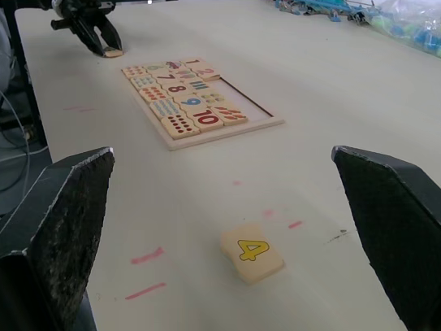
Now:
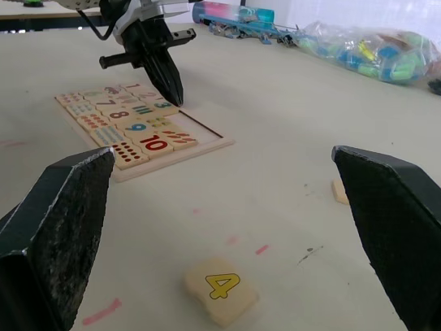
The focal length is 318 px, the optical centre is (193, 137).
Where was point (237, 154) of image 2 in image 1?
[285, 134]
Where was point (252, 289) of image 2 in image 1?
[279, 257]
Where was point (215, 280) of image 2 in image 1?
[246, 245]
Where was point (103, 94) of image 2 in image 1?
[164, 69]
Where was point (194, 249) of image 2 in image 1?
[231, 216]
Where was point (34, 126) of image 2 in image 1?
[102, 95]
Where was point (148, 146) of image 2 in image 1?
[200, 120]
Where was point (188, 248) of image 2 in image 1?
[226, 214]
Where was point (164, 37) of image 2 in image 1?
moved
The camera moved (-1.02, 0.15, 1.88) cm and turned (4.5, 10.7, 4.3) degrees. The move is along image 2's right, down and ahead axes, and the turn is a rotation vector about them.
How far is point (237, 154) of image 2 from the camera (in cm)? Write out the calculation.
Same point in image 1: (285, 134)
Lens distortion: small
Without the rotation = (285, 134) rotated by (-4.5, -10.7, -4.3) degrees = (224, 154)
Disparity in x = 224 − 237 = -13 px
Pixels from centre = 224 − 193 = 31 px
Depth = (focal length × move right − pixels from centre × move ahead) ÷ disparity = (318 × (-1.02) − 31 × 1.88) ÷ (-13) = (-324.36 − 58.28) ÷ (-13) = -382.64 ÷ (-13) = 29.4 cm
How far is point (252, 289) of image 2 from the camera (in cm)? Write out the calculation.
Same point in image 1: (279, 257)
Lens distortion: small
Without the rotation = (279, 257) rotated by (-4.5, -10.7, -4.3) degrees = (229, 277)
Disparity in x = 229 − 252 = -23 px
Pixels from centre = 229 − 193 = 36 px
Depth = (focal length × move right − pixels from centre × move ahead) ÷ disparity = (318 × (-1.02) − 36 × 1.88) ÷ (-23) = (-324.36 − 67.68) ÷ (-23) = -392.04 ÷ (-23) = 17.0 cm
